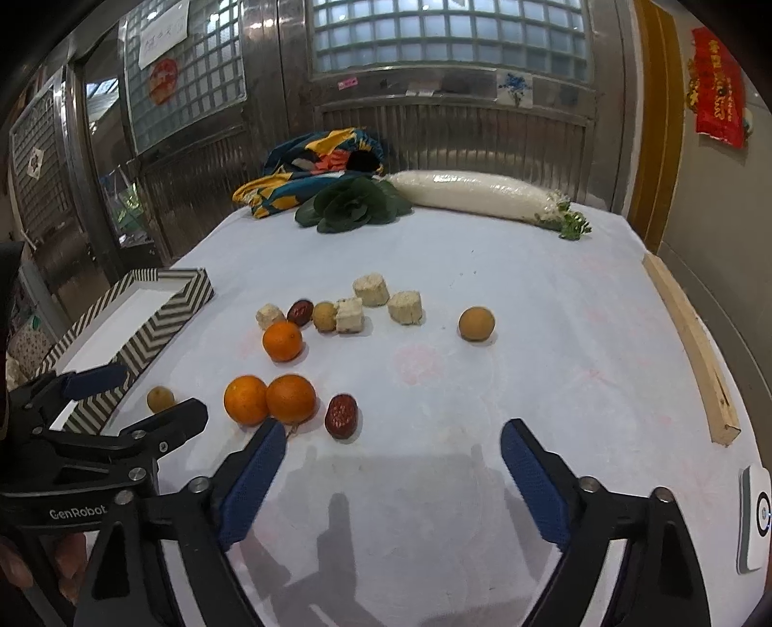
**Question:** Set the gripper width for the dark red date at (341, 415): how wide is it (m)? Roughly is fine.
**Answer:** Looks like 0.02 metres.

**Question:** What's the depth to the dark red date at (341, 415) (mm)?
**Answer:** Close to 171 millimetres.

